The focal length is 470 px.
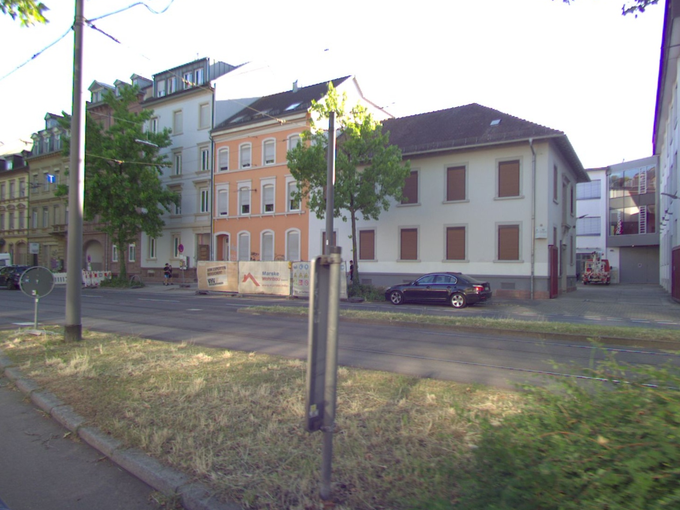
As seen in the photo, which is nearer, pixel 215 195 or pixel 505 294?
pixel 505 294

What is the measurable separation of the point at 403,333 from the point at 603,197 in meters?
44.6

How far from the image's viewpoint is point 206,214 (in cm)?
3673

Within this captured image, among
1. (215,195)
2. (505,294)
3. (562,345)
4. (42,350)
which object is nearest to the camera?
(42,350)

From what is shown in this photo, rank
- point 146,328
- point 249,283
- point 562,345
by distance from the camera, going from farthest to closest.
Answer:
point 249,283, point 146,328, point 562,345

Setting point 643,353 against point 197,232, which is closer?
point 643,353

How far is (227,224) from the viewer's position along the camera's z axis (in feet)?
116

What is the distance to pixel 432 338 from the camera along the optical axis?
11.0 m

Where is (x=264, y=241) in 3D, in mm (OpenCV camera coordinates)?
(-5402, -936, 33365)

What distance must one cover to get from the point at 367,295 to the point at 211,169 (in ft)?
63.4

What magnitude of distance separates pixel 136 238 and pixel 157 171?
24.3 feet

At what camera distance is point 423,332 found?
11.7 metres

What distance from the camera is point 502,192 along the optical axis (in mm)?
24120

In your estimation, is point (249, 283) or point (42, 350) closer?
point (42, 350)

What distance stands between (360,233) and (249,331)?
17.5 metres

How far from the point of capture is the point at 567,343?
9.94 metres

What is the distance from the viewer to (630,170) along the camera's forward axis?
4517cm

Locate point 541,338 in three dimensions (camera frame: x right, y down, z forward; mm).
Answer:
(4564, 1849, 10446)

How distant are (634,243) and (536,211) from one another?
28.4 meters

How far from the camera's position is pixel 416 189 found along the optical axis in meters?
26.8

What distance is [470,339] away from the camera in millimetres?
10661

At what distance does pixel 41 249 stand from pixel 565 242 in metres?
51.1

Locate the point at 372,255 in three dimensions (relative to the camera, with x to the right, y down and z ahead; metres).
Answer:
(1.97, 0.00, 28.32)
